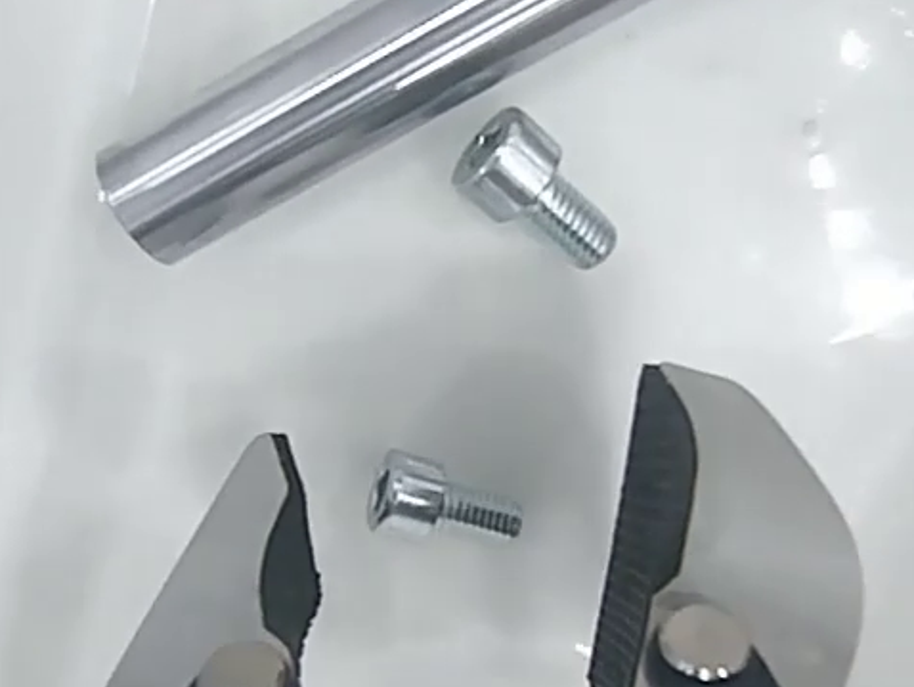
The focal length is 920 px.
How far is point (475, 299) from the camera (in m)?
0.139
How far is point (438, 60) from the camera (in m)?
0.118
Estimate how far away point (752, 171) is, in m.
0.133
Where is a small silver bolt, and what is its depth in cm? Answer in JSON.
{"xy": [509, 167], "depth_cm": 12.2}
